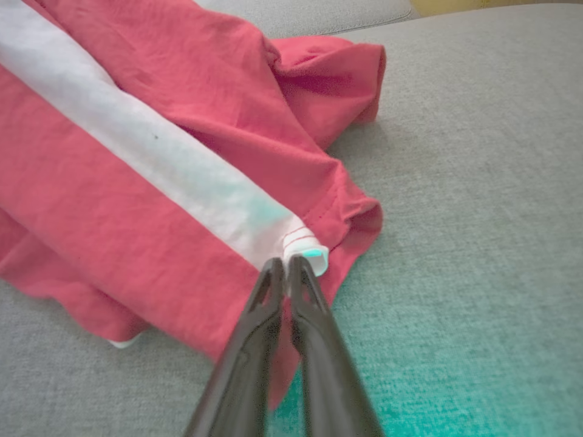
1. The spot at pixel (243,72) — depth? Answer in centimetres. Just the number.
12.8
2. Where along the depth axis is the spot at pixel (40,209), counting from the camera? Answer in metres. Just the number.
0.105
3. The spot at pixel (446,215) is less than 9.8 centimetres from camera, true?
No
